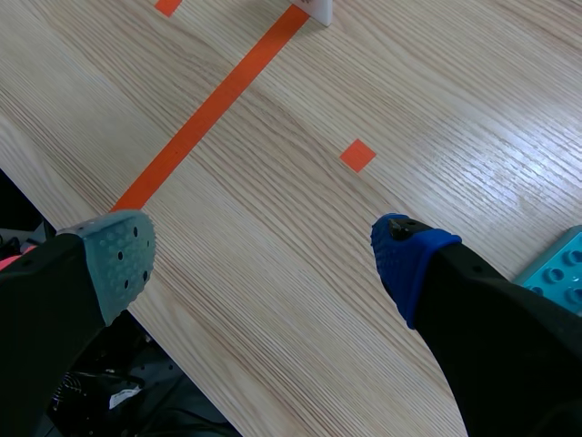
Say the depth of the spot at pixel column 465, row 251. (in centimetres) No need to be exact.
Around 9 cm.
Give me the range from the camera to the spot at pixel column 184, row 47. (in centimetres) No need to be exact.
Around 30 cm.
Check whether the distance from the camera to the spot at pixel column 210, row 113 exceeds 12 cm. (Y/N)
Y.
Am I right that the spot at pixel column 491, row 103 is closer to the camera than the spot at pixel column 476, row 262, or not? (Y/N)
N.
